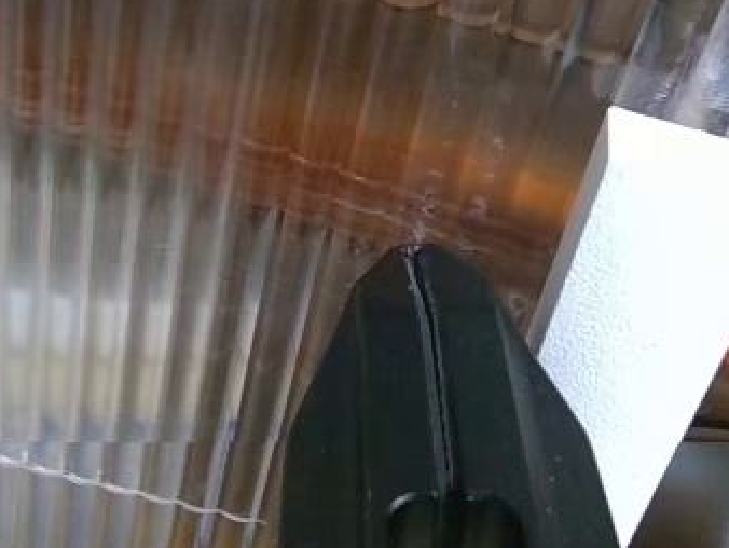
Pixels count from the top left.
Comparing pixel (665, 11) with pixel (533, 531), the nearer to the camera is pixel (533, 531).
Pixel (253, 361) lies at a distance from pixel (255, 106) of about 4 centimeters.
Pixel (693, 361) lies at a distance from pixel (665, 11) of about 4 centimeters.
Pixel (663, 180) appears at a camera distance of 9 centimeters.
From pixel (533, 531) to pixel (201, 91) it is 8 centimeters.
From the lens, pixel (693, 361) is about 10 centimeters away.
